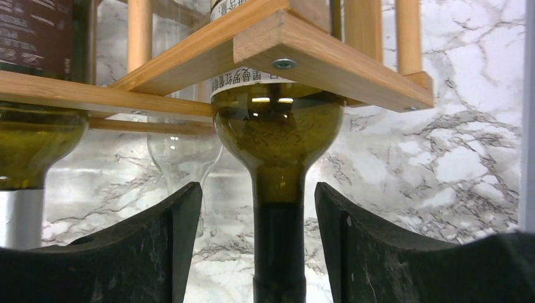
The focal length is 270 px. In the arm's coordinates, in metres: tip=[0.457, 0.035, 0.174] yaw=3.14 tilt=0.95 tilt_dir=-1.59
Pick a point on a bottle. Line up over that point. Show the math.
Bottle: at (47, 28)
Where the gripper would land: (259, 187)
Offset right in the picture ≈ -0.108 m
Offset up in the picture ≈ 0.084 m
Picture right, in the arm's axes = (cos(yaw), sin(yaw)) = (cos(3.14), sin(3.14)) = (-1.000, 0.002)
Picture up, in the arm's axes = (-sin(yaw), cos(yaw)) = (-0.002, -1.000)
Move = offset right × picture right + offset up × picture up = -0.108 × (-1.000, 0.002) + 0.084 × (-0.002, -1.000) = (0.108, -0.084) m
Target = tip + move = (0.457, 0.035) + (0.108, -0.084) = (0.565, -0.049) m
Distance to move = √(0.108² + (-0.084)²) = 0.137 m
Lined up before moving (within 0.02 m)? 0.137 ≥ 0.02, so no
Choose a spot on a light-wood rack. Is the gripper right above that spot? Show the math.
Light-wood rack: at (272, 29)
Where the gripper would land: (259, 187)
Offset right in the picture ≈ 0.006 m
Offset up in the picture ≈ 0.043 m
Picture right, in the arm's axes = (cos(yaw), sin(yaw)) = (cos(3.14), sin(3.14)) = (-1.000, 0.002)
Picture up, in the arm's axes = (-sin(yaw), cos(yaw)) = (-0.002, -1.000)
Move = offset right × picture right + offset up × picture up = 0.006 × (-1.000, 0.002) + 0.043 × (-0.002, -1.000) = (-0.006, -0.043) m
Target = tip + move = (0.457, 0.035) + (-0.006, -0.043) = (0.451, -0.008) m
Distance to move = √((-0.006)² + (-0.043)²) = 0.043 m
Lined up (within 0.02 m)? 0.043 ≥ 0.02, so no
